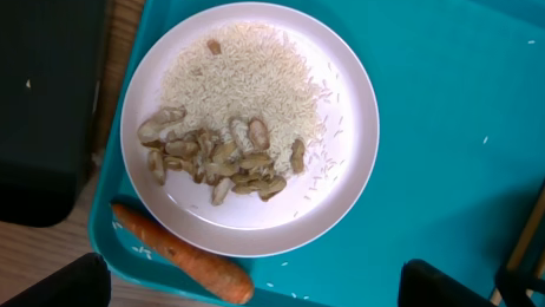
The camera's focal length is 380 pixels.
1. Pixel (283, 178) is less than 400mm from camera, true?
yes
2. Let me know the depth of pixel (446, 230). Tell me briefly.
Pixel (446, 230) lies at roughly 335mm from the camera.
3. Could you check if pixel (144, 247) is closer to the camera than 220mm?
no
